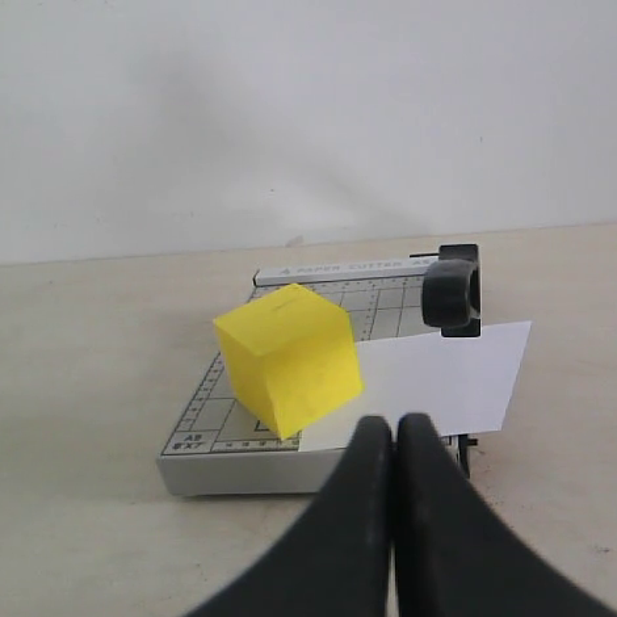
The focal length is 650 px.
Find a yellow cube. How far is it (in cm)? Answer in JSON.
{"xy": [286, 341], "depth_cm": 36.3}
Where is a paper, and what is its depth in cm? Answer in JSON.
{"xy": [458, 381], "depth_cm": 40.9}
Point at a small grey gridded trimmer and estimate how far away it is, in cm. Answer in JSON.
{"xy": [219, 452], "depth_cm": 38.2}
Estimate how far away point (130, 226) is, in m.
0.740
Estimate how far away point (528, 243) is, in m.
0.659
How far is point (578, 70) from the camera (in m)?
0.595
